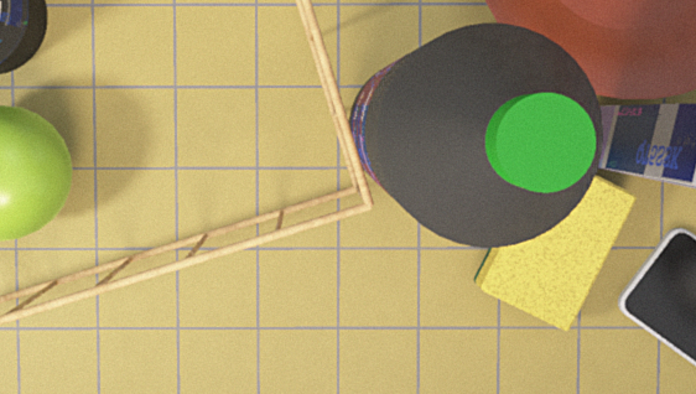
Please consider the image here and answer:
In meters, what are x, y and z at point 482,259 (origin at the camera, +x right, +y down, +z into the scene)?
(0.089, 0.041, 0.586)

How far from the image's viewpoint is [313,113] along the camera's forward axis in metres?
0.571

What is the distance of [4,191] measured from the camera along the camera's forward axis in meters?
0.492

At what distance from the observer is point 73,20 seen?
1.830 feet

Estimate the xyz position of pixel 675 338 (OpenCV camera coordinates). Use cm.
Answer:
(21.4, 9.3, 58.9)

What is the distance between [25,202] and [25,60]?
0.107m

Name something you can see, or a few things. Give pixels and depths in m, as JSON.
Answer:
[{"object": "bottle", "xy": [482, 134], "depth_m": 0.285}, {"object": "sponge", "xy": [559, 258], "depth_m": 0.559}]

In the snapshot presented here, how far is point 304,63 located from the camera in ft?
1.863

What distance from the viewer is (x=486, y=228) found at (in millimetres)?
329

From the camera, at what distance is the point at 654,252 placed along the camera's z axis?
0.586 metres

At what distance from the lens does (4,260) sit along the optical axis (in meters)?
0.570

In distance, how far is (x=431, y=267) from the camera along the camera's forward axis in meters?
0.585
